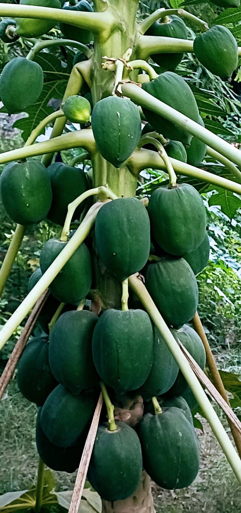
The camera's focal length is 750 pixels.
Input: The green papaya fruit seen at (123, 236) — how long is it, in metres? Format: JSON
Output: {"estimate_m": 0.16}
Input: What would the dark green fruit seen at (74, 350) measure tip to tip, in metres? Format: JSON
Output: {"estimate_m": 0.17}
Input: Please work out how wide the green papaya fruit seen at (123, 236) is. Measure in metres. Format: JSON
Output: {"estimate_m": 0.10}
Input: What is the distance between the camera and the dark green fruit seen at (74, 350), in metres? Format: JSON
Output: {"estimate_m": 1.55}
